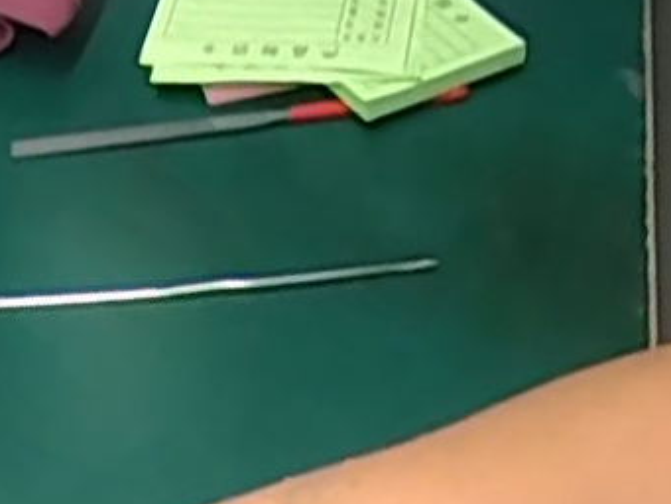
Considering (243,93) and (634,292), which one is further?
(243,93)

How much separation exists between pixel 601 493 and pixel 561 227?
6.22 inches

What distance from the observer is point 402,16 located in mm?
524

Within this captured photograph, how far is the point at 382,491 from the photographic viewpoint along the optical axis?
1.029 feet

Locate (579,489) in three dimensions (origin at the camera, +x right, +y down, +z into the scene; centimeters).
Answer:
(5.3, 5.2, 32.0)

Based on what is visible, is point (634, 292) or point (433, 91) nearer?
point (634, 292)

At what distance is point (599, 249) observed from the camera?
0.461 metres

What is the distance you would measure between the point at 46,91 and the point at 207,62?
0.060m

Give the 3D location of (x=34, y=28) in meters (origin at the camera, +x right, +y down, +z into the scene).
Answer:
(-0.109, -0.081, 0.506)

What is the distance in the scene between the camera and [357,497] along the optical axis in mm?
311

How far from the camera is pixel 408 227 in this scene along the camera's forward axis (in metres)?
0.456

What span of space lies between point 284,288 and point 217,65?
101 millimetres

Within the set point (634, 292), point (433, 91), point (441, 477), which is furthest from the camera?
point (433, 91)

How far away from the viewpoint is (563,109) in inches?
19.65

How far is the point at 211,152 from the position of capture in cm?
47.7

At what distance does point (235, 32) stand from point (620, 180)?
0.144m

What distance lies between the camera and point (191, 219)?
471 millimetres

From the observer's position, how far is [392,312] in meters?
0.447

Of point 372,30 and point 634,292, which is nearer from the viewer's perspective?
point 634,292

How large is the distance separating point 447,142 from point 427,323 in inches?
2.89

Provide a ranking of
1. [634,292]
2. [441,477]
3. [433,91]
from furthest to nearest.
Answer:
[433,91] → [634,292] → [441,477]

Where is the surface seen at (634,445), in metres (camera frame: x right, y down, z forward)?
(0.067, 0.044, 0.334)

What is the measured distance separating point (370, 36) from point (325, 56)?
20 mm
